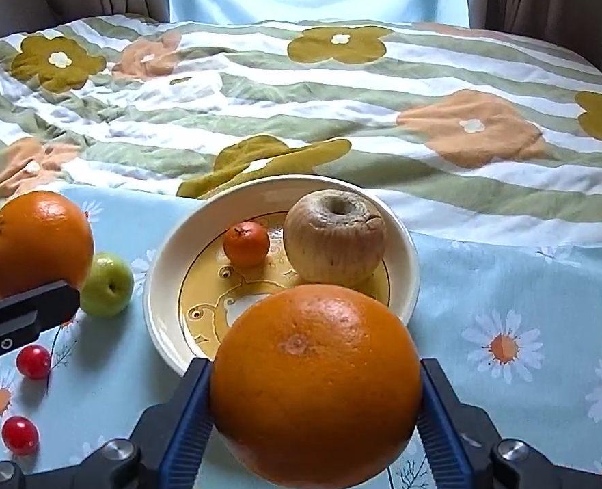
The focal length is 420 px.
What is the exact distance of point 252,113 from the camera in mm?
867

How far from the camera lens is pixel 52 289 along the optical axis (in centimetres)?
14.2

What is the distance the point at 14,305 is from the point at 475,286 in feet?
0.991

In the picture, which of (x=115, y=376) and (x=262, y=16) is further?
(x=262, y=16)

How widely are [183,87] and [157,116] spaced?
12.3 cm

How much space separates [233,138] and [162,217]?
44.8cm

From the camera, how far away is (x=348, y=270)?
0.901 ft

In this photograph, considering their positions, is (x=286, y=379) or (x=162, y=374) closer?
(x=286, y=379)

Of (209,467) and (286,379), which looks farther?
(209,467)

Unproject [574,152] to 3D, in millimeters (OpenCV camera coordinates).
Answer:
(515, -180, 661)

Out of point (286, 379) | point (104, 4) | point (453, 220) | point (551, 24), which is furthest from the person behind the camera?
point (104, 4)

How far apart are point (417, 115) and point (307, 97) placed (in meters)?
0.241

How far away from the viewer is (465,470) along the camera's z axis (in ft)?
0.219

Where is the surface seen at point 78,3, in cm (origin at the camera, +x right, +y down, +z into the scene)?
(-88.0, -95.6, 128.5)

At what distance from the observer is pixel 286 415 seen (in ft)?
0.288

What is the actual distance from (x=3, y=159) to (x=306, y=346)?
1.094m

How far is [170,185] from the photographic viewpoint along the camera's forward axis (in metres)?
0.748

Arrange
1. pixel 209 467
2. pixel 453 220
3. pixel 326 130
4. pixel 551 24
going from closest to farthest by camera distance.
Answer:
pixel 209 467
pixel 453 220
pixel 326 130
pixel 551 24

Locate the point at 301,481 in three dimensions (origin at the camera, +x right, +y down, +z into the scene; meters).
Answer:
(0.000, 0.057, 0.090)

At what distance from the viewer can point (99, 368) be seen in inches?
11.72

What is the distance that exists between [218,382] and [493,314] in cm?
25.2

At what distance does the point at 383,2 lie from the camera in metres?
1.313

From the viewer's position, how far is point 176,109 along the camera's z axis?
0.918 m
